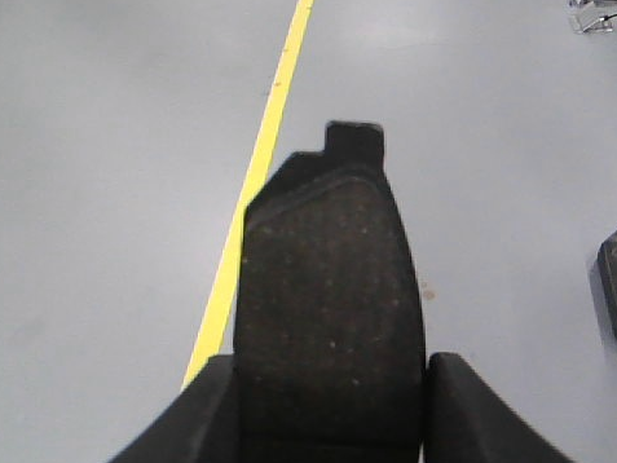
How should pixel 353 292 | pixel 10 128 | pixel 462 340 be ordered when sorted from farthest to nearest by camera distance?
pixel 10 128, pixel 462 340, pixel 353 292

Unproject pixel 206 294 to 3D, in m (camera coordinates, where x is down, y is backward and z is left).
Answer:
(0.140, -1.423, 0.225)

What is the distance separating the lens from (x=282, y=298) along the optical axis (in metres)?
0.102

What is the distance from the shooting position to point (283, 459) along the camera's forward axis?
106 mm

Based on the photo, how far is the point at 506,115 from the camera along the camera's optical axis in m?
1.866

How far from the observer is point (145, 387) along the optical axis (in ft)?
4.073

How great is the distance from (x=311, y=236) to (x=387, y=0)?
2.124 meters

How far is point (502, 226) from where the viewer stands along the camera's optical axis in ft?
5.139

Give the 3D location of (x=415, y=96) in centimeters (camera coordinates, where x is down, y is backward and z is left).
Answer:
(-41.6, -195.7, -33.1)

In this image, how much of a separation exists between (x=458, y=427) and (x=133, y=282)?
4.702 ft

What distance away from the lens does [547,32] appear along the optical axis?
2171mm

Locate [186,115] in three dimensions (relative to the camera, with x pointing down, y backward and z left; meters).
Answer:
(-0.211, -1.181, 0.221)

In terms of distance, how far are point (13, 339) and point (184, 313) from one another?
0.348 meters

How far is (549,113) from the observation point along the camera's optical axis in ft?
6.178

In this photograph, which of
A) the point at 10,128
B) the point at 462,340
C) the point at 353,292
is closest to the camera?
the point at 353,292

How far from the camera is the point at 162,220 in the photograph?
1.075 m

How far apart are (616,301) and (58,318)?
1.187 metres

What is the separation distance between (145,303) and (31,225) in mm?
430

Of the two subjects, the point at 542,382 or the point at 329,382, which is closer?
the point at 329,382

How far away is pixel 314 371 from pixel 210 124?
1.747 metres

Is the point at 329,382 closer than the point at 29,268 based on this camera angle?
Yes

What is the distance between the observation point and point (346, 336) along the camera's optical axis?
101 mm
